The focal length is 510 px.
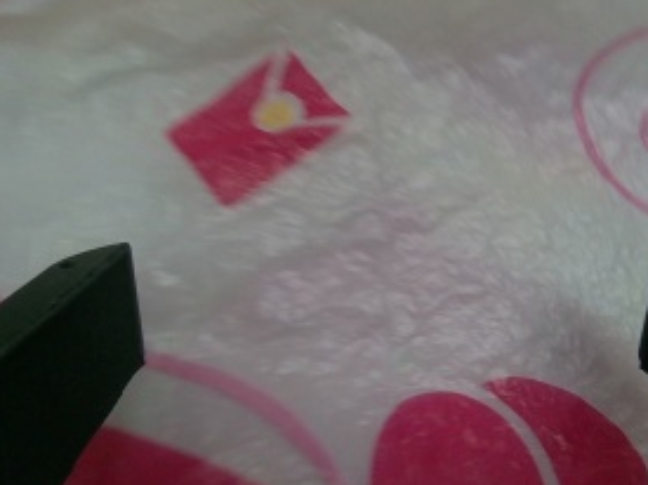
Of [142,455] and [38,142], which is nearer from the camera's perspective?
[142,455]

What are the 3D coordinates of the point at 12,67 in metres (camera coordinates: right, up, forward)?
(-0.076, 0.043, 0.125)

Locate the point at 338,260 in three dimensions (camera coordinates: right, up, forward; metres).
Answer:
(0.003, -0.004, 0.109)

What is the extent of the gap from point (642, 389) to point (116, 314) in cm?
9.7

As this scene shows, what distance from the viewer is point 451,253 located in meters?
0.110

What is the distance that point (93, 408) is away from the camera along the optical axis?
74mm

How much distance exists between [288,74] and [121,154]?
4.4cm

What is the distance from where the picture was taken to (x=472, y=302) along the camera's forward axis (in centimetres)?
10.6

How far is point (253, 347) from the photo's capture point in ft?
0.338

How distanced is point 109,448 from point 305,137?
7.5cm

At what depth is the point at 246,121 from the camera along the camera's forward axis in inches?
4.85

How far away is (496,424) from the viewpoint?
0.317ft

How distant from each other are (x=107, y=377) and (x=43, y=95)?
0.081 m

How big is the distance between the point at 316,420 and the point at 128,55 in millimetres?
98

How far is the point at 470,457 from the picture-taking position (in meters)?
0.094

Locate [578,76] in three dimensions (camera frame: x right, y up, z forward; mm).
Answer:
(67, 44, 131)

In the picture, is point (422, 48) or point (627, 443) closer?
point (627, 443)

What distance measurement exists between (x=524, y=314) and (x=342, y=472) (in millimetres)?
48

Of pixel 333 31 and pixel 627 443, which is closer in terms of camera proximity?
pixel 627 443

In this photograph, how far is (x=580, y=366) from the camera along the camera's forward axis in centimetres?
10.1

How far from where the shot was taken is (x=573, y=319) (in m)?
0.105
